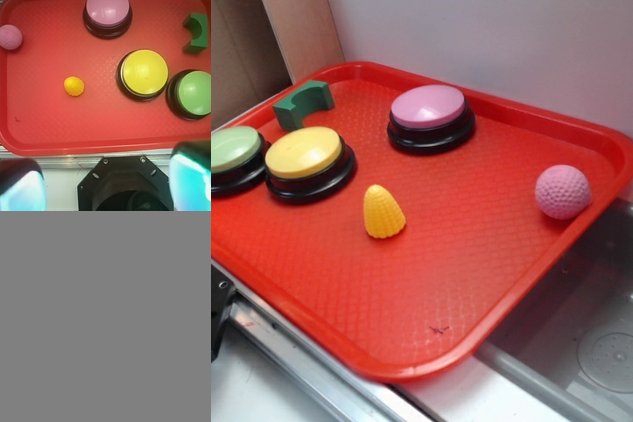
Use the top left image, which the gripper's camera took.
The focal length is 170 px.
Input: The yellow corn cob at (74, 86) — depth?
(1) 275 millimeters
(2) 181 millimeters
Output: (1) 275 millimeters
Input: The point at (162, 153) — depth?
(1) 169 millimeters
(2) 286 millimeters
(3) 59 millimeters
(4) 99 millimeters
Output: (2) 286 millimeters
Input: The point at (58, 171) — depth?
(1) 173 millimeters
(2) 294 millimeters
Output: (2) 294 millimeters
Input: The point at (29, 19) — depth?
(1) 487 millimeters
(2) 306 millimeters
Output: (2) 306 millimeters
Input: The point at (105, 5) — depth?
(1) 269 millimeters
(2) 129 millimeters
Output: (1) 269 millimeters
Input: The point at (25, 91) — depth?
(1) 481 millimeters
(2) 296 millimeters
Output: (2) 296 millimeters
